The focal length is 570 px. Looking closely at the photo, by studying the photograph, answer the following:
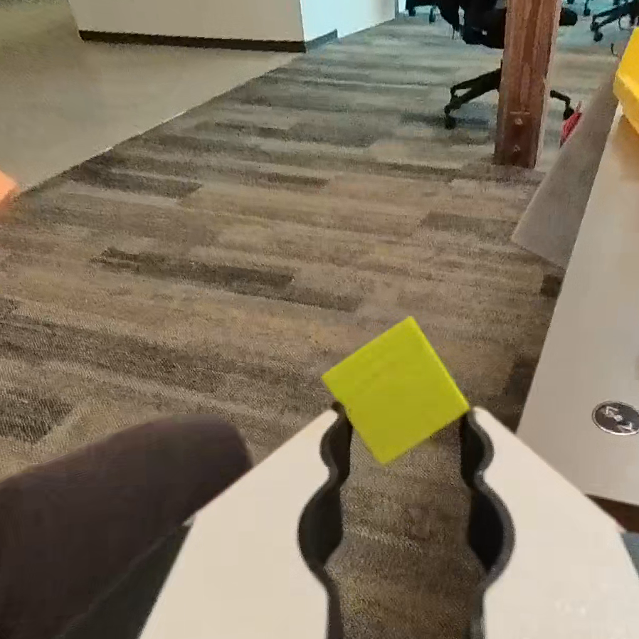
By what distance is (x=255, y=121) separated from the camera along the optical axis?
3.493 meters

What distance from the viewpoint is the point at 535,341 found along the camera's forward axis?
5.106 feet

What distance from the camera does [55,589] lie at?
0.306 m

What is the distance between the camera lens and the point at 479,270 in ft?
6.301

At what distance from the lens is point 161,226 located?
7.928 ft

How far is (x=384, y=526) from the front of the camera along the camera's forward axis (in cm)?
108.3

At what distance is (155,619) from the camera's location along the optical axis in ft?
0.241

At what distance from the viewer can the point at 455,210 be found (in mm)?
2319

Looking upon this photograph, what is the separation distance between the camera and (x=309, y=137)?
3.192 meters
